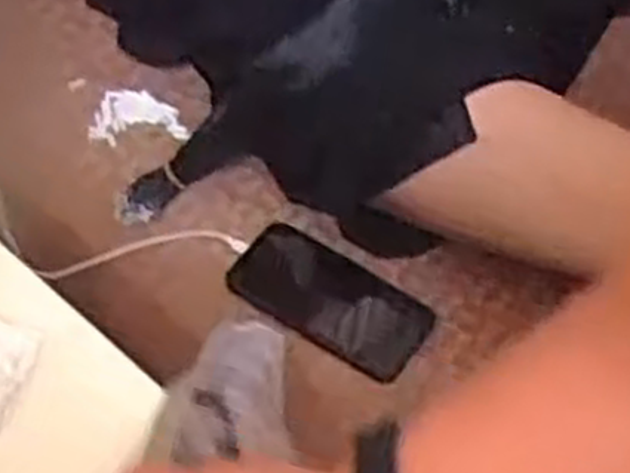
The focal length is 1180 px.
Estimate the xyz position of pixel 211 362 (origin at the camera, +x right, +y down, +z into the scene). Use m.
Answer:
(-0.053, 0.064, 0.602)

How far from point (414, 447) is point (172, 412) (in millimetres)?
191

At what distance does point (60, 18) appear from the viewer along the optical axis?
1.11m

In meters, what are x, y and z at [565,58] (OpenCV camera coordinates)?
(0.218, -0.154, 1.036)

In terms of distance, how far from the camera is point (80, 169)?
104.0 cm

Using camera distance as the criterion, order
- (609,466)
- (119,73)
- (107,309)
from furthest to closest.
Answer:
(119,73) → (107,309) → (609,466)

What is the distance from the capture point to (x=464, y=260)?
101.1cm

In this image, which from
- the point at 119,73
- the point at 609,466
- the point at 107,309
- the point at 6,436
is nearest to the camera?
the point at 609,466

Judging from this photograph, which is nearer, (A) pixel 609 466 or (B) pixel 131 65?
(A) pixel 609 466

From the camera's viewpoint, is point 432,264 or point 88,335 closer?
point 88,335

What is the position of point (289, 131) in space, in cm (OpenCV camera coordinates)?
(-2.1, -8.8, 100.4)

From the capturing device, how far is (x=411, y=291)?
3.291 ft

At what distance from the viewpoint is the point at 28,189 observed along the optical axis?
1.03 metres

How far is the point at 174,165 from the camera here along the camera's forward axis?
3.324 ft

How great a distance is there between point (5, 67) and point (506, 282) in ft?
1.57

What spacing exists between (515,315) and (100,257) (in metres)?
0.35

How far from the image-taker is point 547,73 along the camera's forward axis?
1.02 meters

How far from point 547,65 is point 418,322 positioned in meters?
0.25

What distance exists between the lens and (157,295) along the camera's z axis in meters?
0.99

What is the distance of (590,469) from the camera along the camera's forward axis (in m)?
0.38

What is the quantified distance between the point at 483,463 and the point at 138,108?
28.59 inches

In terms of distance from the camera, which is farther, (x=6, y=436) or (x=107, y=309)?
(x=107, y=309)

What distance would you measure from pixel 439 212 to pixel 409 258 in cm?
8.3
